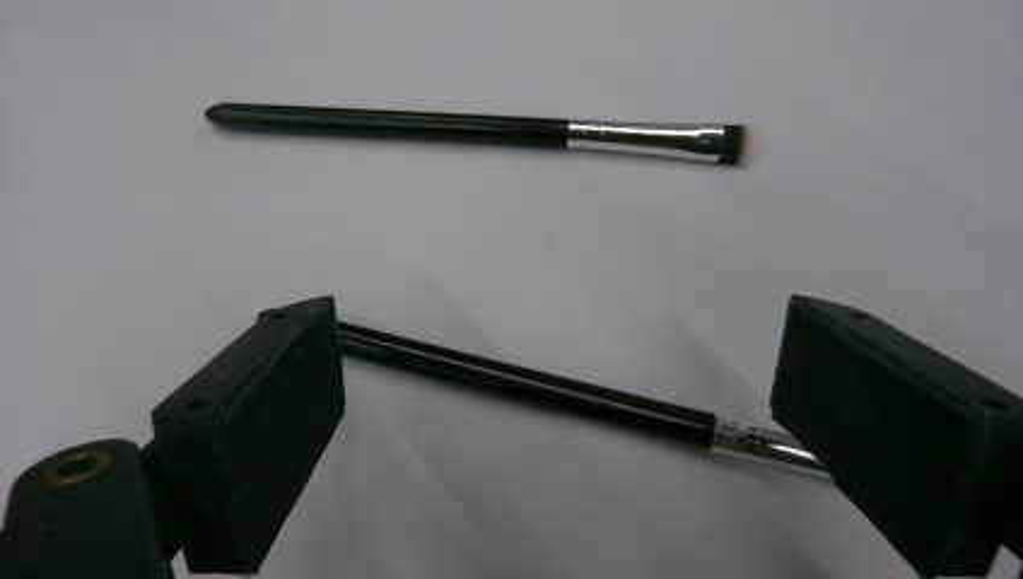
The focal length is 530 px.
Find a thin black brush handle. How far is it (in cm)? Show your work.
Pixel: (519, 131)
Edge pixels: (206, 114), (565, 134)
Span in the image = √((565 − 206)² + (134 − 114)²) = 360 px
Physical span ≈ 10.0 cm
Distance = focal length × physical span / span in the image = 530 × 10.0 / 360 = 14.7 cm
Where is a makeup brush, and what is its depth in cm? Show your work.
Pixel: (693, 141)
Edge pixels: (213, 108), (740, 145)
Span in the image = √((740 − 213)² + (145 − 108)²) = 528 px
Physical span ≈ 14.4 cm
Distance = focal length × physical span / span in the image = 530 × 14.4 / 528 = 14.5 cm
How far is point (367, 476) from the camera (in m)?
0.109
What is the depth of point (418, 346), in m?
0.118
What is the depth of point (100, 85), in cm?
15.8
